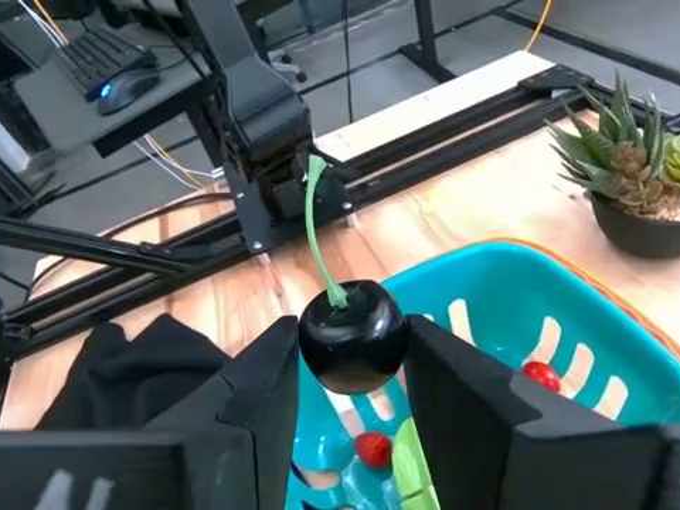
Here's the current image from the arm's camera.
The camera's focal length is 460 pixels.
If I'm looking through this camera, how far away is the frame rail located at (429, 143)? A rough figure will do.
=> 22 in
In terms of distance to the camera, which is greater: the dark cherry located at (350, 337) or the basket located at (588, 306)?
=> the basket
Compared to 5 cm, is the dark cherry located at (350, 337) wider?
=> nope
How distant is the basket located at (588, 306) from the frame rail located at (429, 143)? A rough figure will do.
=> 13 in
